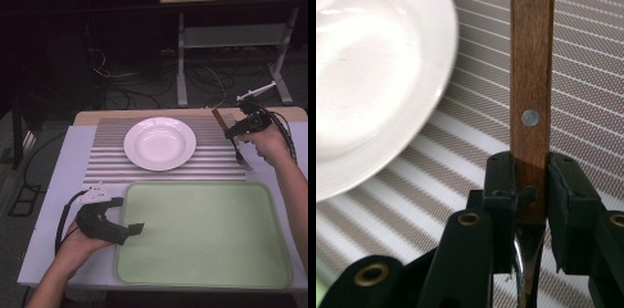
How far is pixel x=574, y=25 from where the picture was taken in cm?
20.0 centimeters.
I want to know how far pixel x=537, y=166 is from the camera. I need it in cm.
9.1 centimeters.
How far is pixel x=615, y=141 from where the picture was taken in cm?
16.6 centimeters.
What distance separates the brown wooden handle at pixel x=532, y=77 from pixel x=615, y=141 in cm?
11.0 centimeters.
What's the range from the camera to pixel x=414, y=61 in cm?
22.9 centimeters.
